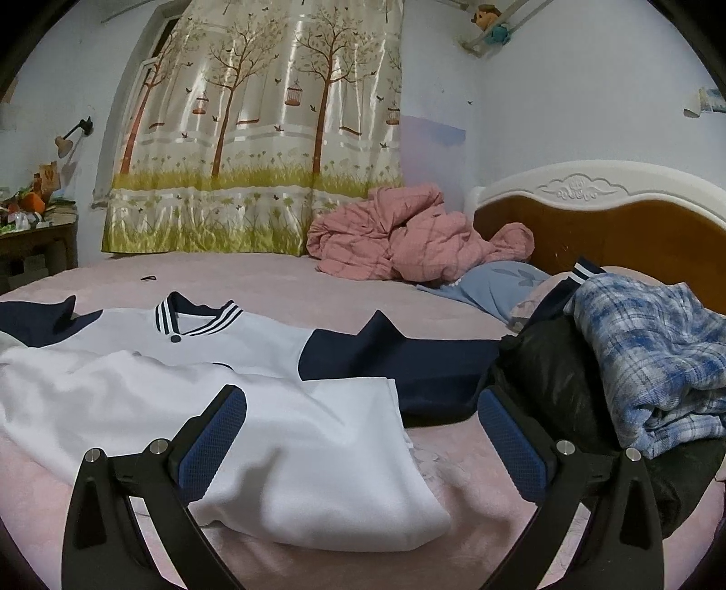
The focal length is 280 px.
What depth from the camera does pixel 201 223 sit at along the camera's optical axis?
46.21 inches

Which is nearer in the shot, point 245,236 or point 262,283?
point 262,283

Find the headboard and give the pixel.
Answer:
(612, 227)

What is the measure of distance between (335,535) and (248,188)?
1.35m

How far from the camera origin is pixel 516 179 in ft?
3.42

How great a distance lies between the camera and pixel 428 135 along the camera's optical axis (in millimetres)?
1288

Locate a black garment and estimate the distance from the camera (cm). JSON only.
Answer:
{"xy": [558, 386], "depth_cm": 18.9}

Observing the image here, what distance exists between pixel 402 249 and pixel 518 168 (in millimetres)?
797

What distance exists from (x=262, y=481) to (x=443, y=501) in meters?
0.12

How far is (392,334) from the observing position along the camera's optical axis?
1.349 feet

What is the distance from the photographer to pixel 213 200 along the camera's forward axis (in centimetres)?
115.9

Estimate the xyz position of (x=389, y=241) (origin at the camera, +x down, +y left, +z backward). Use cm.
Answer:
(-23.2, -9.7, -99.0)

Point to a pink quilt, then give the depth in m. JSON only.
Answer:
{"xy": [408, 240], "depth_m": 0.851}

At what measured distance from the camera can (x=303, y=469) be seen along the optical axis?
16.1cm

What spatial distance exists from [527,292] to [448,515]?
1.960 feet

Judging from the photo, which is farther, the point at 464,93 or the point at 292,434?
the point at 464,93

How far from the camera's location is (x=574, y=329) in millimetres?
233

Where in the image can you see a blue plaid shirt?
[648,349]

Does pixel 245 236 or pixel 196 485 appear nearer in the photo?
pixel 196 485

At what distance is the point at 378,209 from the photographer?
1.04 meters

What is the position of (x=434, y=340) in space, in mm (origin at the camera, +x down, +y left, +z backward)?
(56, -120, -448)
